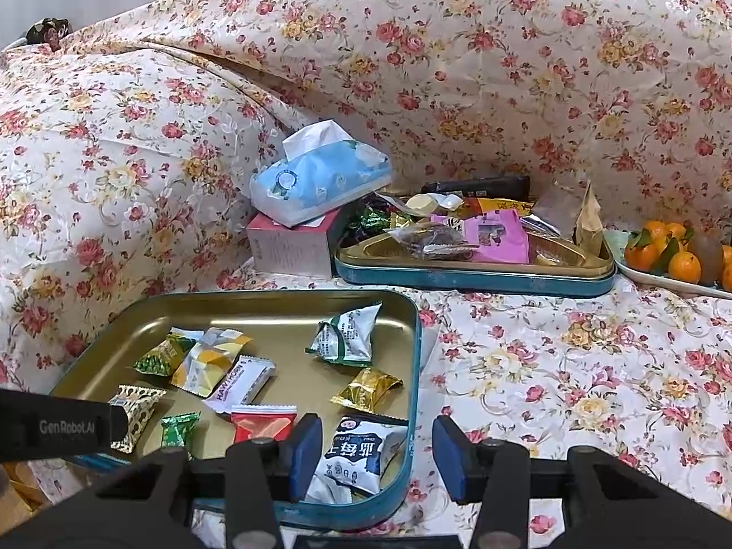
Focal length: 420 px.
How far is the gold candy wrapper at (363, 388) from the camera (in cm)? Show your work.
Real size ≈ 2.5 cm
Edges: (354, 378), (378, 403)
Size in the image = √((378 - 354)² + (403 - 378)²) = 35 px
Depth = focal length × real size / size in the image = 420 × 2.5 / 35 = 30.0 cm
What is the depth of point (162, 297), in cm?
39.9
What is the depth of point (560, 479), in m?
0.08
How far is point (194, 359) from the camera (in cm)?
33.3
